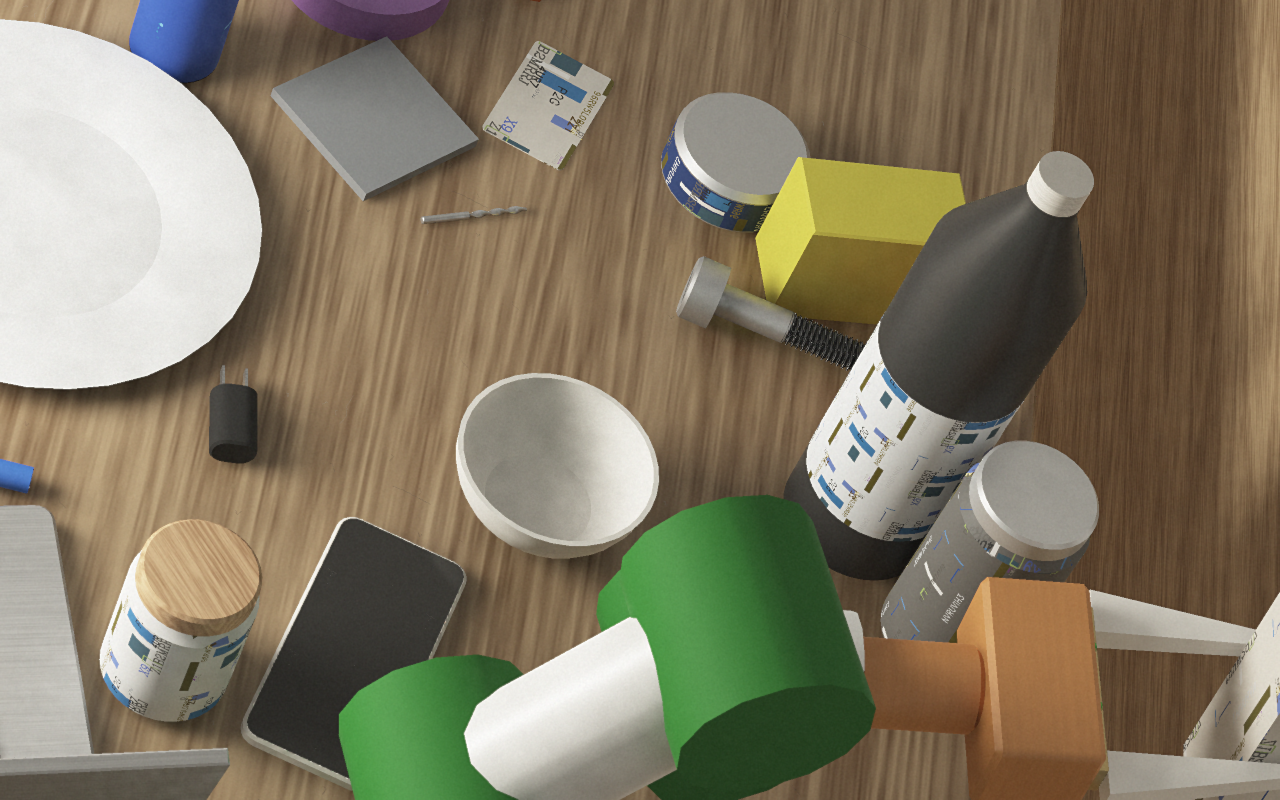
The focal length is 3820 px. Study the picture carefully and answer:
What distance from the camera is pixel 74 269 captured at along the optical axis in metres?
2.093

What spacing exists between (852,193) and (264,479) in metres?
0.390

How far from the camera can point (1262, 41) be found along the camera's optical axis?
2.540 meters

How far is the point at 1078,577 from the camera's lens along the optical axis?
2.602 meters

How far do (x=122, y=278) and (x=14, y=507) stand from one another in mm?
175

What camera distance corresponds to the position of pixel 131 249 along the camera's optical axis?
2.113 metres

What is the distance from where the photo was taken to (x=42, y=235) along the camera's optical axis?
2100 millimetres

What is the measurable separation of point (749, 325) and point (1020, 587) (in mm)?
333

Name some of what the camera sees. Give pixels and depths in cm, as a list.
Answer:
- bowl (555, 465): 211.3 cm

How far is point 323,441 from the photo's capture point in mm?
2080

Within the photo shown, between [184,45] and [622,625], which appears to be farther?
[184,45]

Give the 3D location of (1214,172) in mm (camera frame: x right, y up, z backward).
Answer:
(385, 153, -2562)

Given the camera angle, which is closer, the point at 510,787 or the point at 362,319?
the point at 510,787

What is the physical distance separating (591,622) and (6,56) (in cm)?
46.6

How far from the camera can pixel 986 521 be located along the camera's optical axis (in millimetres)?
2005

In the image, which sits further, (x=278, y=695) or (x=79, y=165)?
(x=79, y=165)

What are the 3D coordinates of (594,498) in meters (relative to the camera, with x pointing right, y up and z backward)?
(-0.025, -0.054, -2.105)

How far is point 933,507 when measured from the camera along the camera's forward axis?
208.7 cm
